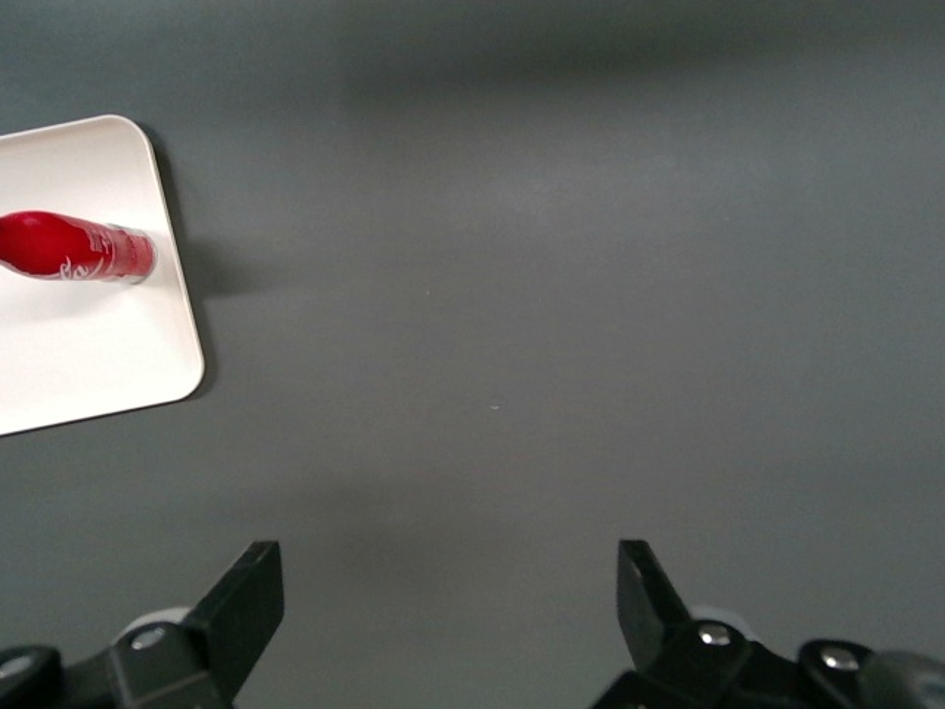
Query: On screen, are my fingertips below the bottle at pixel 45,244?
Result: yes
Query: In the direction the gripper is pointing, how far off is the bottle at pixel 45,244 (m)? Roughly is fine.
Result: about 0.27 meters
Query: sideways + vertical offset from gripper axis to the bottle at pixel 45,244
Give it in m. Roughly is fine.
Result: 0.31 meters to the left and 0.10 meters up
